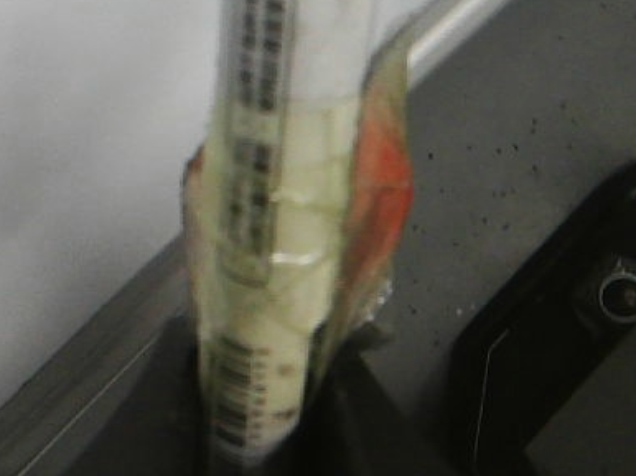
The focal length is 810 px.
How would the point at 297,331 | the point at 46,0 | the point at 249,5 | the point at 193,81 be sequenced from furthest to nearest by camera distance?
the point at 193,81
the point at 46,0
the point at 297,331
the point at 249,5

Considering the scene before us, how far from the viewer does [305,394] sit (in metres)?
0.102

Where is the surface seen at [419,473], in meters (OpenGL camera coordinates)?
(0.009, -0.022, -0.082)

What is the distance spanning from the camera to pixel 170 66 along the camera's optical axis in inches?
7.30

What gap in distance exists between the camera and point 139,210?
0.683 ft

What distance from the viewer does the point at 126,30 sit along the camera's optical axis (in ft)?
0.567

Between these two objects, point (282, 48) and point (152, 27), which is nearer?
point (282, 48)

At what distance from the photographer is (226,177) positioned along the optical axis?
0.259ft

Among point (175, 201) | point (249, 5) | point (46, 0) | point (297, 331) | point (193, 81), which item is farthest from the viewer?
point (175, 201)

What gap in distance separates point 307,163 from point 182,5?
114 mm

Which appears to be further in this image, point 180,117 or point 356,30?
point 180,117

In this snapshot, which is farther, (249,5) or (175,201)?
(175,201)

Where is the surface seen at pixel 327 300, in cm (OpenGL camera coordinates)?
(0.1, -0.7, -9.1)

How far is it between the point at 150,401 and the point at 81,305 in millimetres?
134

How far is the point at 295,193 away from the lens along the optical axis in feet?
0.257

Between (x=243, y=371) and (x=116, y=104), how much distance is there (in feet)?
0.357

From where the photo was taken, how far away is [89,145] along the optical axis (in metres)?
0.186

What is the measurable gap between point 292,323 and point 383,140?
25mm

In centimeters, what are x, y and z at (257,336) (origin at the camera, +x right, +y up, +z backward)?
(-0.7, -1.1, -8.9)

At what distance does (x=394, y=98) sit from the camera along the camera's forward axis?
0.341ft

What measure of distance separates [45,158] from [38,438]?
89mm

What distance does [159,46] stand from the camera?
0.180 m
